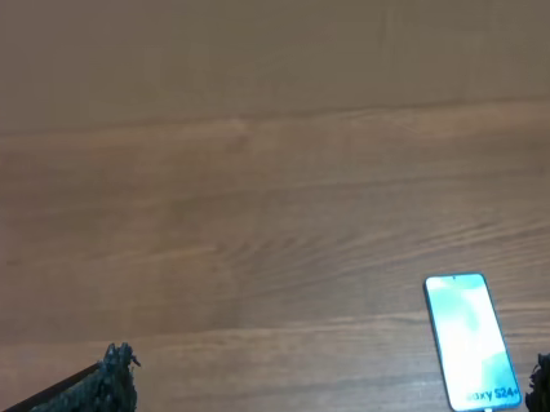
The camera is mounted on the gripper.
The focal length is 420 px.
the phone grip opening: 7.6 cm
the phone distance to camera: 45.9 cm
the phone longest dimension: 15.5 cm
